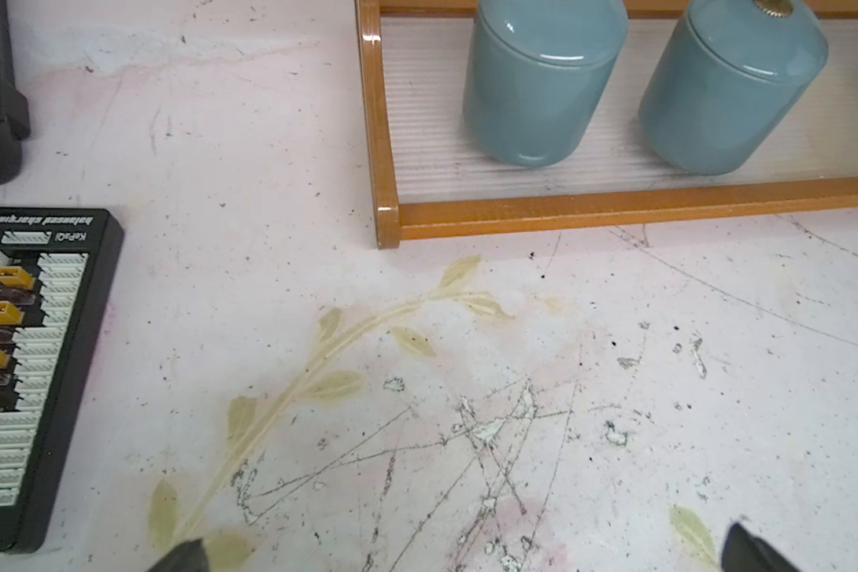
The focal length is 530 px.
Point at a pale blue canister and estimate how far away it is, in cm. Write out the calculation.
Pixel: (551, 17)
Endpoints: (471, 45), (610, 72)
Apparent span = sqrt((610 - 471)^2 + (72 - 45)^2) = 142 px
Actual span ≈ 6.9 cm
Depth = focal length * actual span / apparent span = 530 * 6.9 / 142 = 25.8 cm
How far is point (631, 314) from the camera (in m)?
0.295
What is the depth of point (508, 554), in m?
0.232
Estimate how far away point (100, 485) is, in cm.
22.3
